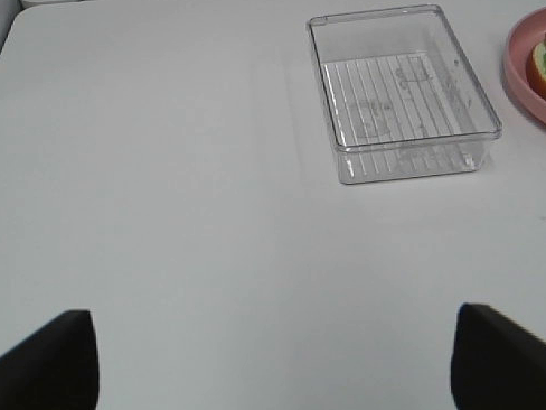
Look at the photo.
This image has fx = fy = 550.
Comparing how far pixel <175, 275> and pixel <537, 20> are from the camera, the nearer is pixel <175, 275>.
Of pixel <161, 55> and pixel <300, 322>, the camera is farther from pixel <161, 55>.
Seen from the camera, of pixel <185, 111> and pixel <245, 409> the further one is pixel <185, 111>.
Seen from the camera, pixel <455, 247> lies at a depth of forty-three centimetres.
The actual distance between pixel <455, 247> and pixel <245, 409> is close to twenty centimetres.
